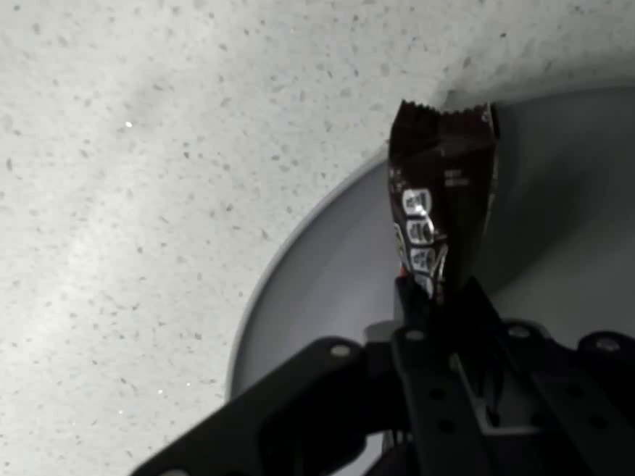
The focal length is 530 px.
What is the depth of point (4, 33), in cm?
17.4
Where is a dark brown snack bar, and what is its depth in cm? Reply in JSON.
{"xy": [443, 142], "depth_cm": 14.0}
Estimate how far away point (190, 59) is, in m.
0.173
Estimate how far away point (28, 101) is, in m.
0.182
